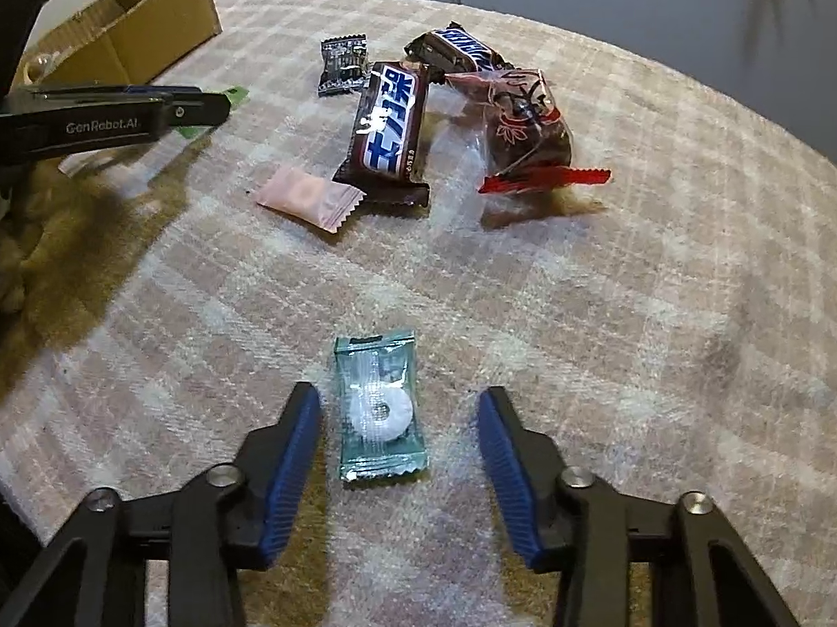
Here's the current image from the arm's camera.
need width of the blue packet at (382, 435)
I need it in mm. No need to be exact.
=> 23 millimetres.
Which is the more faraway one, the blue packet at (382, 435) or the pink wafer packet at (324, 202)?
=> The pink wafer packet.
